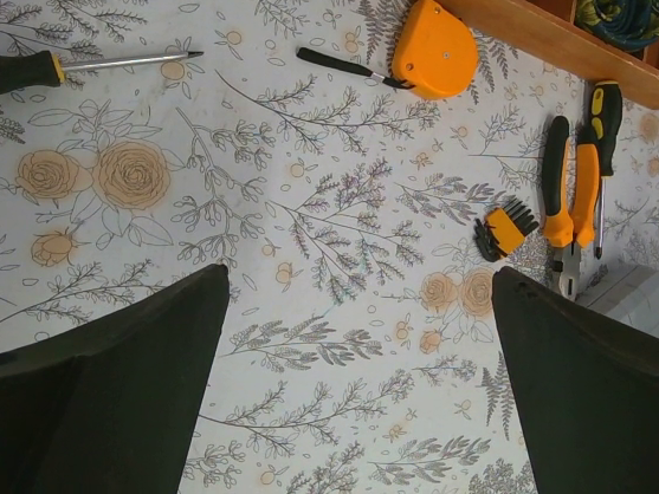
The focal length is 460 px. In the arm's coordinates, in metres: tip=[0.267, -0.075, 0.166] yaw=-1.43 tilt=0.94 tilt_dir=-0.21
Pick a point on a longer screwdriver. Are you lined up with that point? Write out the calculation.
Longer screwdriver: at (42, 69)
Where the gripper would land, going straight down: (257, 242)
Error right in the image ≈ -0.109 m
Error up in the image ≈ 0.091 m
Image right, in the arm's axes = (cos(yaw), sin(yaw)) = (cos(-1.43), sin(-1.43)) = (0.140, -0.990)
Image up, in the arm's axes = (-sin(yaw), cos(yaw)) = (0.990, 0.140)
Move = error right × image right + error up × image up = -0.109 × (0.140, -0.990) + 0.091 × (0.990, 0.140) = (0.075, 0.121) m
Target = tip + move = (0.267, -0.075) + (0.075, 0.121) = (0.342, 0.046) m
Distance to move = √(0.075² + 0.121²) = 0.142 m
Lined up (within 0.02 m)? 0.142 ≥ 0.02, so no
